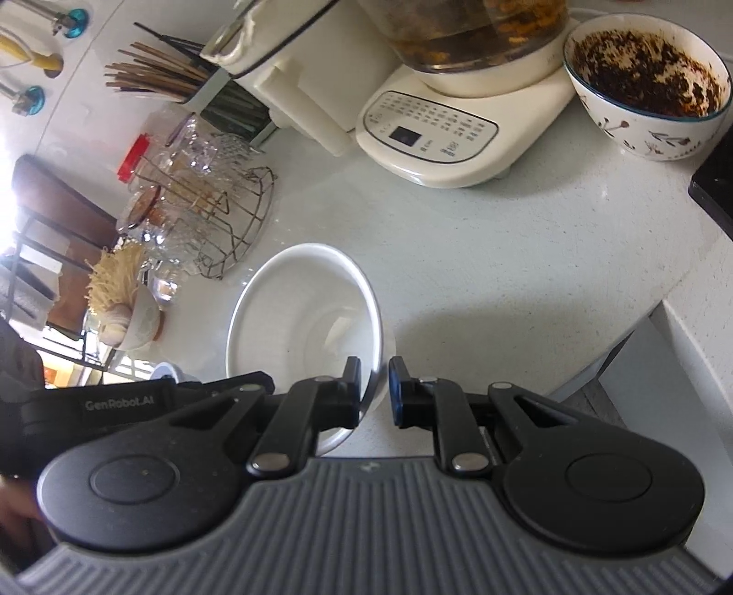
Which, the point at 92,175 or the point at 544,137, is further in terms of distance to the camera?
the point at 92,175

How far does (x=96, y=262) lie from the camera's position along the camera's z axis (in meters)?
0.474

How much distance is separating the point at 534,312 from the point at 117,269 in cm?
54.6

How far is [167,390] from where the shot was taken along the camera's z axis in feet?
0.455

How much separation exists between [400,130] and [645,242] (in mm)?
202

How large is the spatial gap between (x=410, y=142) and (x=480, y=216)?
7.9 centimetres

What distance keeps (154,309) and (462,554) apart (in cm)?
53.1

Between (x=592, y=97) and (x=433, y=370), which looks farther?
(x=433, y=370)

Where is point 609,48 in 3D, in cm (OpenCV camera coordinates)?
(17.8, -17.5, 15.9)

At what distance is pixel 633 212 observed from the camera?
16.5cm

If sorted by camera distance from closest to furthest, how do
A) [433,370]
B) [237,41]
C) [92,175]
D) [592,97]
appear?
[592,97]
[433,370]
[237,41]
[92,175]

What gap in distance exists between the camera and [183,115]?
41.0cm

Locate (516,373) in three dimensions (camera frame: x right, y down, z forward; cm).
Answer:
(8.4, 5.4, 17.8)

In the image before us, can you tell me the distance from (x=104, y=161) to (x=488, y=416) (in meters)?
0.698

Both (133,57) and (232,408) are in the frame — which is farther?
(133,57)

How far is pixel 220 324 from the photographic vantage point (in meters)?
0.363

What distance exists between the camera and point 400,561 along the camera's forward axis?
1.33 inches

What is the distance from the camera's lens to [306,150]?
393 millimetres

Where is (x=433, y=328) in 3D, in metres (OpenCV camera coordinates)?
(0.041, 0.031, 0.219)

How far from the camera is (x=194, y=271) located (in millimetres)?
448

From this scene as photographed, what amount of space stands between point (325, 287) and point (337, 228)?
5.24 inches

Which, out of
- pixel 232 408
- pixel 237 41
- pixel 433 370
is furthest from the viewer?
pixel 237 41

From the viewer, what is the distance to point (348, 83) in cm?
29.1
